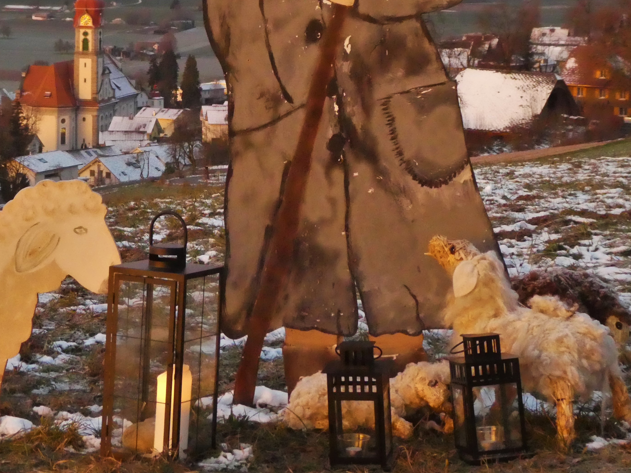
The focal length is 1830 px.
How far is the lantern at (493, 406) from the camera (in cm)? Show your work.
Edges: (481, 334), (492, 460)
Physical size ~ 30.5 cm
Size in the image = sqrt((492 - 481)**2 + (460 - 334)**2) = 126 px
Depth = focal length * physical size / size in the image = 1830 * 30.5 / 126 = 443.0 cm
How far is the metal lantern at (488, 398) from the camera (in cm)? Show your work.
Edges: (481, 333), (492, 459)
Physical size ~ 30.4 cm
Size in the image = sqrt((492 - 481)**2 + (459 - 333)**2) = 126 px
Depth = focal length * physical size / size in the image = 1830 * 30.4 / 126 = 441.5 cm
